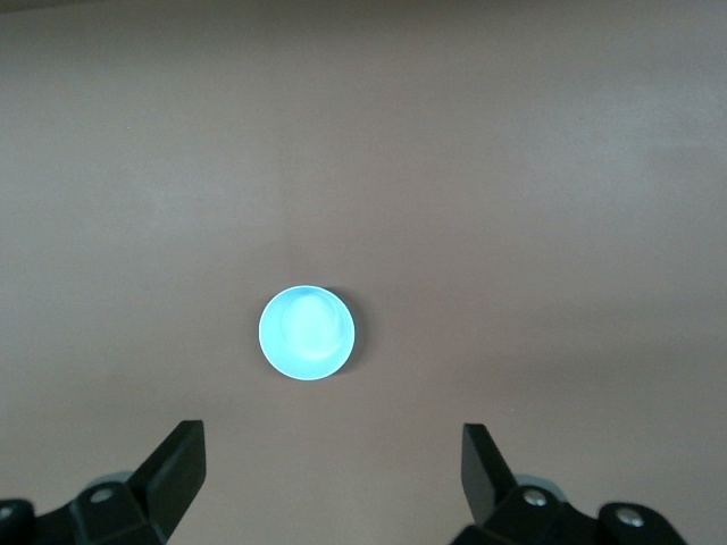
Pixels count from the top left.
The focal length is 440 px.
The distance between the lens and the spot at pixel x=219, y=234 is 58 centimetres.
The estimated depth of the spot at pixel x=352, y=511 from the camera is 61 centimetres.
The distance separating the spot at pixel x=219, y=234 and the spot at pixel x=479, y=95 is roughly 38 centimetres.
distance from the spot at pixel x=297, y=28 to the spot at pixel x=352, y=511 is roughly 65 centimetres
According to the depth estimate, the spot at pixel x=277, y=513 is 61 centimetres from the camera.
